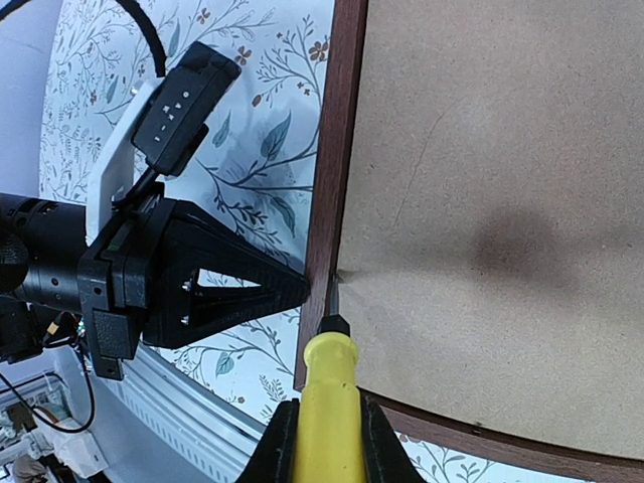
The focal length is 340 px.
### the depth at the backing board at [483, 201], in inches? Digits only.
6

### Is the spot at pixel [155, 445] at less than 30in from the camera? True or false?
true

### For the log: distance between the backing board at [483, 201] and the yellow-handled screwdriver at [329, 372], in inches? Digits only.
4

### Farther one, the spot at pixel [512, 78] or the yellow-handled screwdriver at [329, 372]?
spot at pixel [512, 78]

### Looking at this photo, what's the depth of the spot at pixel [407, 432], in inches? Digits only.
7

